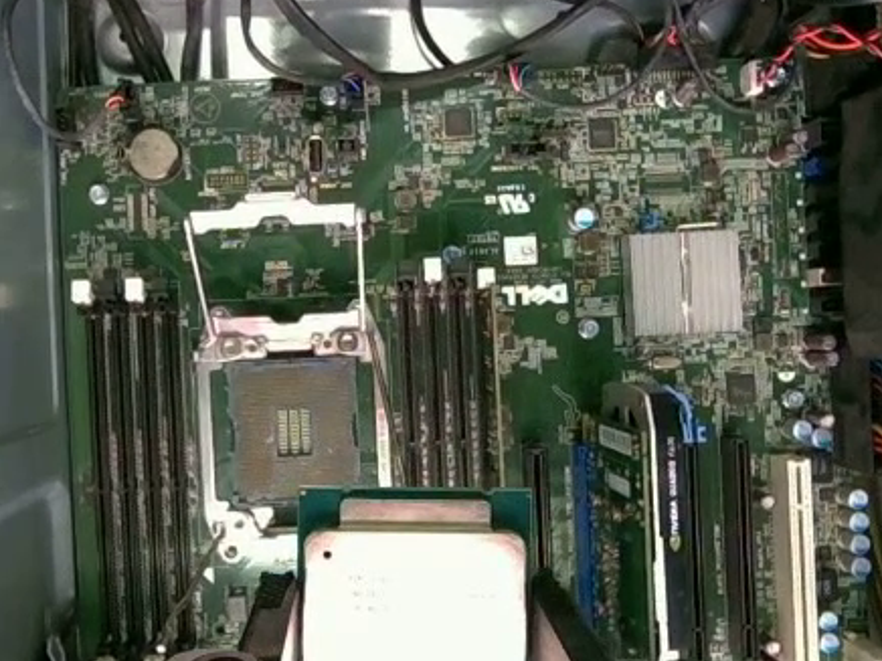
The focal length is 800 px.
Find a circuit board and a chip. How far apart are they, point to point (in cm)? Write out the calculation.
Circuit board: at (545, 253), depth ≈ 32.4 cm
Chip: at (460, 122), depth ≈ 32.4 cm
Gap across the image ≈ 6.3 cm
Depth gap = 32.4 - 32.4 = 0.0 cm
Total distance = sqrt(gap across the image^2 + depth gap^2) = sqrt(6.3^2 + 0.0^2) = 6.3 cm
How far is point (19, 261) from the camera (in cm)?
28.7
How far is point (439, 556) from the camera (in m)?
0.146
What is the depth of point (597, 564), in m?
0.305
